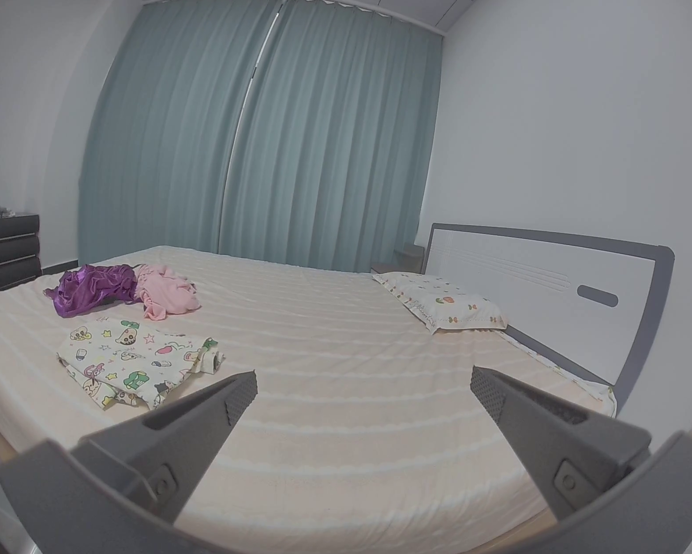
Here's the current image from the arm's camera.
estimated depth of pixel (492,139) (centimetres) = 103.9
Euclidean distance pixel (196,194) to pixel (492,139) (centimetres) = 213.9
pixel (501,286) depth estimate (centimetres) = 93.9
closest between pixel (407,409) and pixel (239,263) = pixel (407,409)
farther from lens, pixel (341,447) or pixel (196,194) = pixel (196,194)
pixel (447,218) z-depth (centimetres) = 149.4
